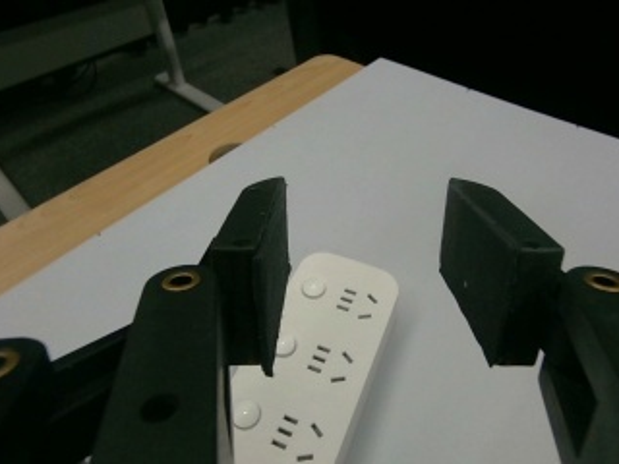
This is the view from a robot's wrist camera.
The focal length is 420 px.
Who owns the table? I can't tell from the photo who owns the table.
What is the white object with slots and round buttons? It is a power strip with several outlets.
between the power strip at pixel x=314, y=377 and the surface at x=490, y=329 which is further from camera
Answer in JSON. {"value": "power strip at pixel x=314, y=377"}
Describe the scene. Two dark gripper fingers reach over a table with a wooden edge and a pale covering. A white power strip lies on the table, partly hidden by the left finger. The background is dark, with a furniture leg visible on the floor at the upper left.
